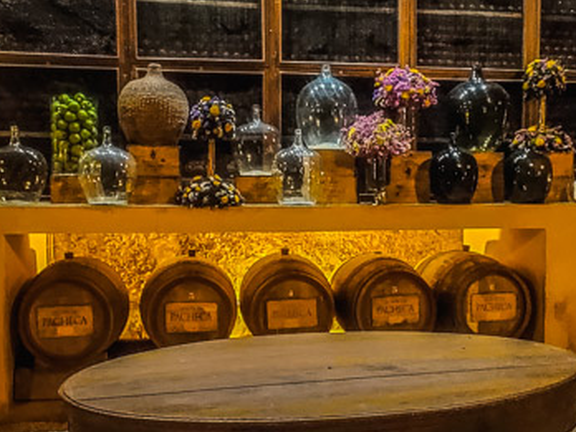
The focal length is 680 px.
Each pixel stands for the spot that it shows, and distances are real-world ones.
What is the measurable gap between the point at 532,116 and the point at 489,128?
737mm

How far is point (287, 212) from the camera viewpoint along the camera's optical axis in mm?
3207

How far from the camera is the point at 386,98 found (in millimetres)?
3584

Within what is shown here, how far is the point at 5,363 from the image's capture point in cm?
308

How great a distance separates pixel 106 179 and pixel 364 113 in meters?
1.63

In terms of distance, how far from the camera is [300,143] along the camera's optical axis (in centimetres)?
373

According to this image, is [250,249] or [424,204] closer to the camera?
[424,204]

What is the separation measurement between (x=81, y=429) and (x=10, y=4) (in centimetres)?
308

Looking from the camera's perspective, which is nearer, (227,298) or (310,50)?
(227,298)

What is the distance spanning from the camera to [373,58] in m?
4.15

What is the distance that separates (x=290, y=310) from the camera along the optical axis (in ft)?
10.7

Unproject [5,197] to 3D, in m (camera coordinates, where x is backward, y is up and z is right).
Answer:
(-3.37, 0.09, -1.40)

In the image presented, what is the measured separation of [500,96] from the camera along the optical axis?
370 centimetres

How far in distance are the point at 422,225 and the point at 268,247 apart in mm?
1144

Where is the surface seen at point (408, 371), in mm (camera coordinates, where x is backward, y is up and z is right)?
(-1729, -395, 307)

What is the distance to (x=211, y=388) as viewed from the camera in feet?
5.33

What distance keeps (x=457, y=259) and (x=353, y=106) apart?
3.27 feet

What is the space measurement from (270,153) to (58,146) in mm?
1151

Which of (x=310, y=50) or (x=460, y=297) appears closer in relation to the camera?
(x=460, y=297)

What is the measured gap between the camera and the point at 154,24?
13.0 feet

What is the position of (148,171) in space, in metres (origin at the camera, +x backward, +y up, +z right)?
(-3.23, 0.22, -0.67)
